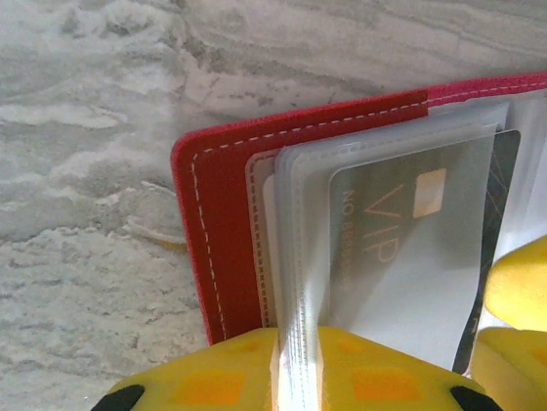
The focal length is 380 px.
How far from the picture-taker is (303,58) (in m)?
0.08

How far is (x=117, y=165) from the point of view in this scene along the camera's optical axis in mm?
70

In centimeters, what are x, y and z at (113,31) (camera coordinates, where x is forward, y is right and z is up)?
(6.2, -2.6, 2.8)

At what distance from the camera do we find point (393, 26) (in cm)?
8.1

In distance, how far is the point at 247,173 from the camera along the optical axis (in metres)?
0.07

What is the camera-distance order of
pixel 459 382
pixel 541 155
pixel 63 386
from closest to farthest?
pixel 459 382 < pixel 63 386 < pixel 541 155

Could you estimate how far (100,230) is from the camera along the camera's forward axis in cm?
7.4

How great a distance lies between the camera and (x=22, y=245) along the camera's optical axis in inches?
2.73

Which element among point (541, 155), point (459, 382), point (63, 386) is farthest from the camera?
point (541, 155)

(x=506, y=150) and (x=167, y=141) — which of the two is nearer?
(x=167, y=141)

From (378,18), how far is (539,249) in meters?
0.06

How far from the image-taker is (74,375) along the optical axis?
0.08 metres

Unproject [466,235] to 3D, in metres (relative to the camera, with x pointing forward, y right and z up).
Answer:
(0.103, 0.053, -0.008)

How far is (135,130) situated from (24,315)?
0.135 ft

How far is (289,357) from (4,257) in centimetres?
6.2

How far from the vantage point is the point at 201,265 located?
3.00 inches

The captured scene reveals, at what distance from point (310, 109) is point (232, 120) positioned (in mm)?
16

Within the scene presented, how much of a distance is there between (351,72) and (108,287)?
0.07 metres

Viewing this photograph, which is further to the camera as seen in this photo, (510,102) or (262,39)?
(510,102)

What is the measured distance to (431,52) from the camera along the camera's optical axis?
8.7 centimetres

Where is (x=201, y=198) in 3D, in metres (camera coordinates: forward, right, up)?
(0.071, -0.013, 0.001)

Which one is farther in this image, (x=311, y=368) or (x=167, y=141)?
(x=311, y=368)

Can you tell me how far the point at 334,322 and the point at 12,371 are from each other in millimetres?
68
